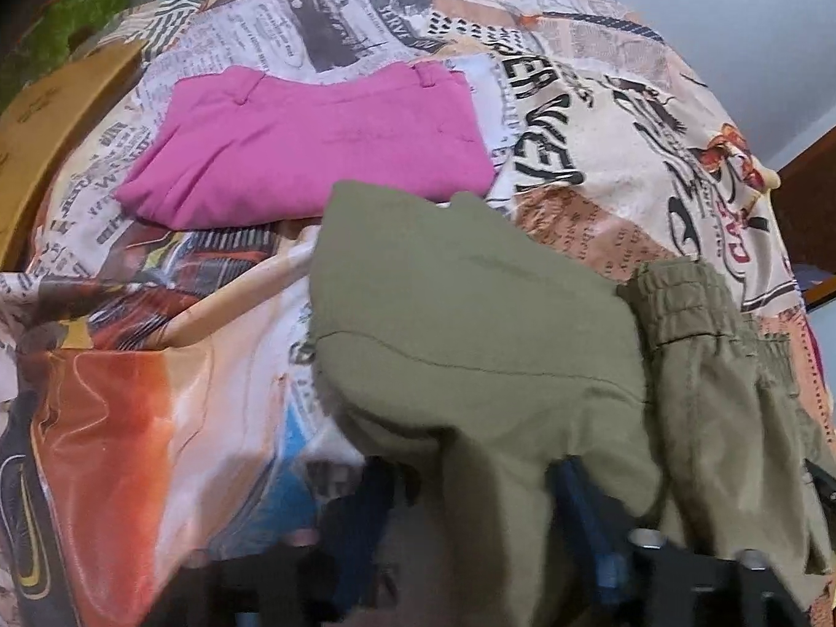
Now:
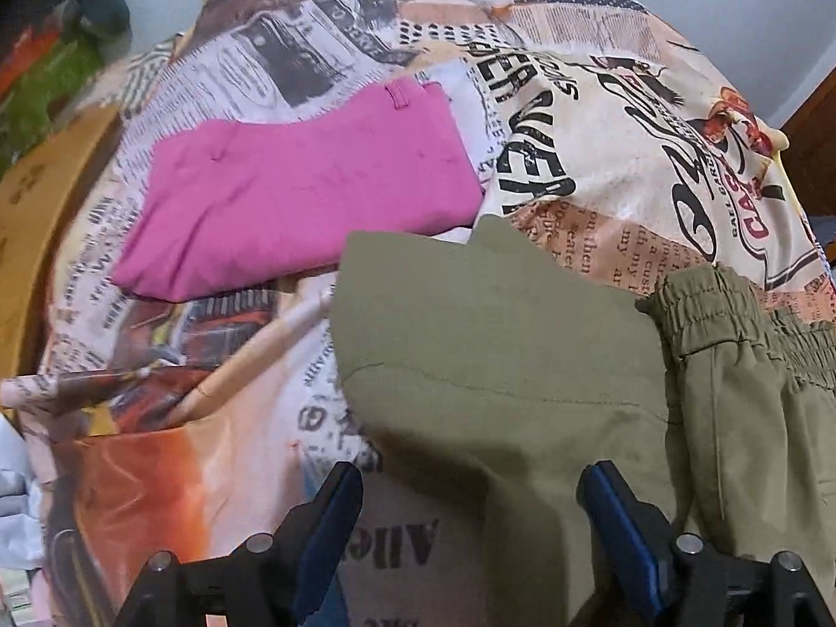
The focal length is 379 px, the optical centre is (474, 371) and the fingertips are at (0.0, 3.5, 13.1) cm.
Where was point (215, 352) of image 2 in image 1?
[207, 284]
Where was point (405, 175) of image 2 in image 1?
[423, 146]
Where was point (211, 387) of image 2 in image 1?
[201, 312]
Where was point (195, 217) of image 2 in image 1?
[209, 153]
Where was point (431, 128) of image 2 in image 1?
[452, 109]
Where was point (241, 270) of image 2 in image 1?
[248, 207]
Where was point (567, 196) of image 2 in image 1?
[576, 185]
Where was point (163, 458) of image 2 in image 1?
[135, 382]
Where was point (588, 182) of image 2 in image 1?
[596, 177]
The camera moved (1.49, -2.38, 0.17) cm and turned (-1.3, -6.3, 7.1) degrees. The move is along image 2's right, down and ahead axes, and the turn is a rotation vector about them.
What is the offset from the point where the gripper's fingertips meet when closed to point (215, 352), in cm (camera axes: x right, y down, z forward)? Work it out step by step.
In image 1: (207, 284)
Lens distortion: too large to triangulate
Estimated depth ≈ 17.9 cm
Right of the camera ≈ -14.8 cm
Down from the camera ≈ -1.0 cm
From the fingertips = (right, down, depth) - fingertips = (-14.8, -1.0, 17.9) - (0.0, 3.5, 13.1) = (-14.8, -4.5, 4.8) cm
Between the fingers? no
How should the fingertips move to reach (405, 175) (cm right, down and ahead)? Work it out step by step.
In image 1: (423, 146)
Lens distortion: too large to triangulate
Estimated depth ≈ 20.3 cm
Right of the camera ≈ -4.1 cm
Down from the camera ≈ -11.8 cm
From the fingertips = (right, down, depth) - fingertips = (-4.1, -11.8, 20.3) - (0.0, 3.5, 13.1) = (-4.1, -15.3, 7.2) cm
Between the fingers? no
